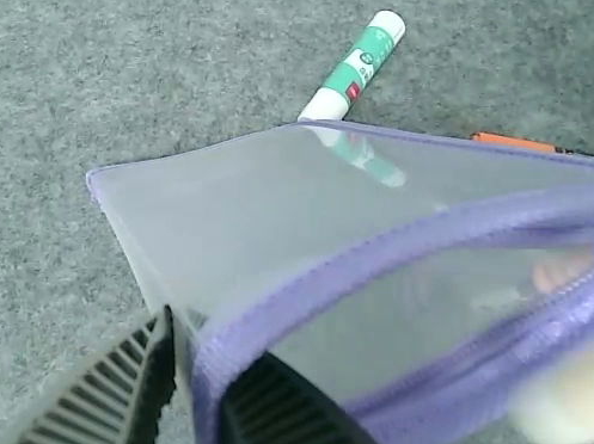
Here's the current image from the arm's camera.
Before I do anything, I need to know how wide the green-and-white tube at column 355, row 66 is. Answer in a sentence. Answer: The estimated width of the green-and-white tube at column 355, row 66 is 0.018 metres.
